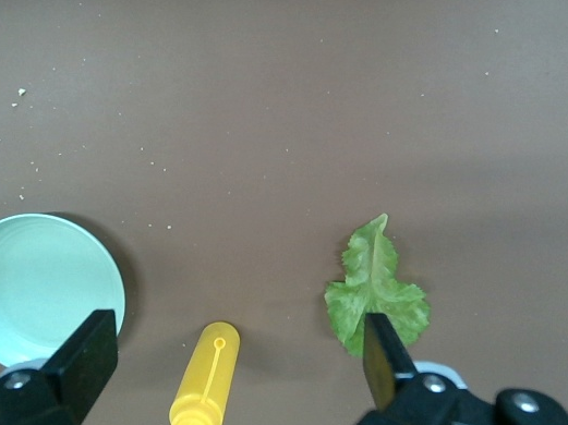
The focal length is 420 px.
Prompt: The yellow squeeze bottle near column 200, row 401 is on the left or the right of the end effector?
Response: Left

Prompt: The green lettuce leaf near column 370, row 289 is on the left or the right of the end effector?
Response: Right

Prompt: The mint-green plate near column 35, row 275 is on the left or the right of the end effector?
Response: Left

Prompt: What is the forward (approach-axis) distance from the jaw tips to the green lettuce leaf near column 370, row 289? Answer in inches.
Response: About 11.9 inches

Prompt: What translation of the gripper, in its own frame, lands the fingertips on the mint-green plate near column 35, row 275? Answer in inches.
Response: Left by 10.6 inches, down by 4.1 inches and forward by 12.9 inches

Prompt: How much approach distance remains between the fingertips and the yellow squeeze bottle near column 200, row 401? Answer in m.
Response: About 0.185 meters

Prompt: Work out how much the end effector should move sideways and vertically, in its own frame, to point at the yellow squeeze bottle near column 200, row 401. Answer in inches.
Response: Left by 2.0 inches and down by 6.6 inches

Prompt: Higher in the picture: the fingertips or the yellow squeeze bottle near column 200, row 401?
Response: The fingertips

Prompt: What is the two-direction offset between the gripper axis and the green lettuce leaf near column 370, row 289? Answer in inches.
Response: Right by 4.9 inches and down by 4.5 inches

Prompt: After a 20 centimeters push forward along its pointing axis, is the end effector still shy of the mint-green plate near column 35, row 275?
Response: Yes

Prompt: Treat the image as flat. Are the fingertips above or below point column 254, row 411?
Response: Above

